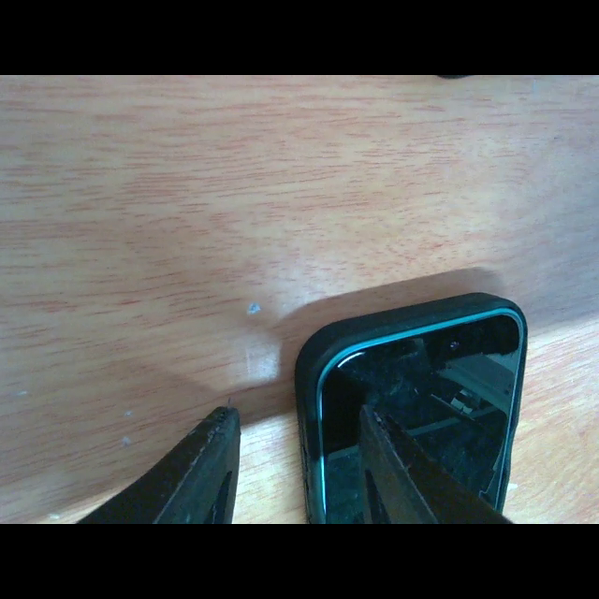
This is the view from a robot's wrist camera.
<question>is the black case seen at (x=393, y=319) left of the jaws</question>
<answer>No.</answer>
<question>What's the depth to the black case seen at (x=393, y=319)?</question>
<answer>10.1 cm.</answer>
